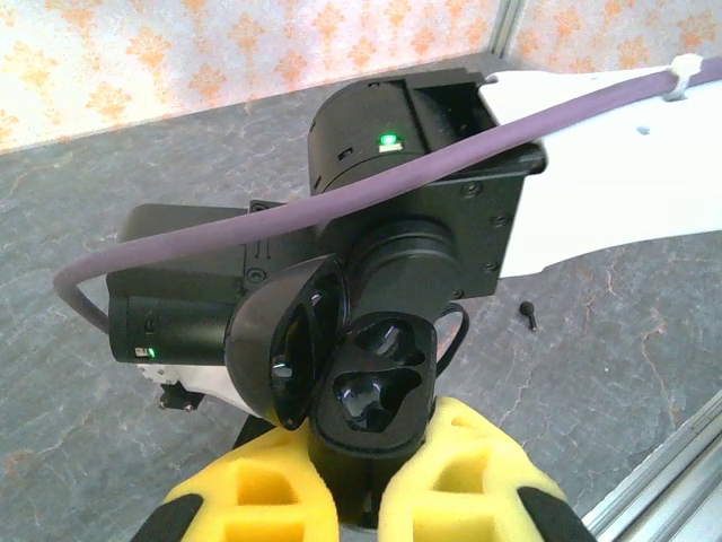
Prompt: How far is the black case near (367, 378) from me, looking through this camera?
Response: About 0.086 m.

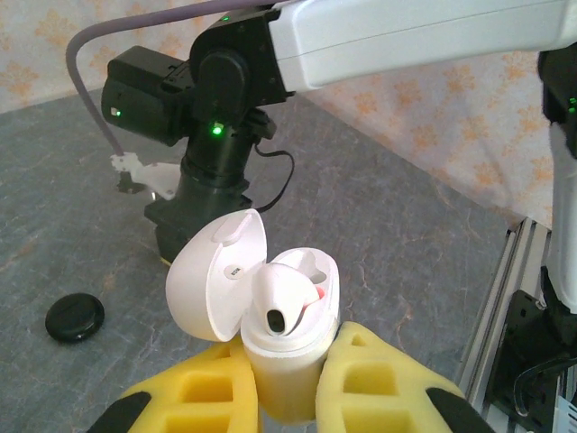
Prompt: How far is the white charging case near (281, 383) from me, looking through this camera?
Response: About 0.075 m.

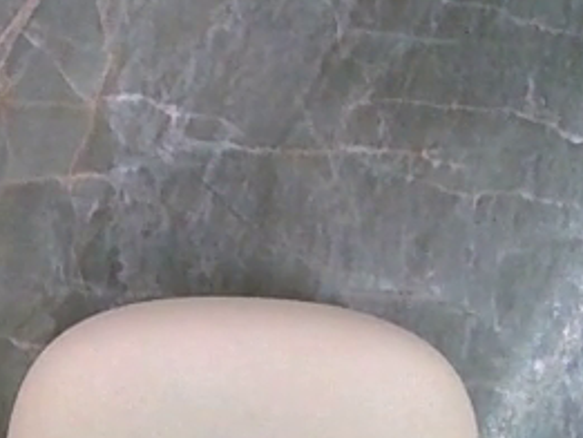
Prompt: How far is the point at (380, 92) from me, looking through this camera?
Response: About 0.099 m.

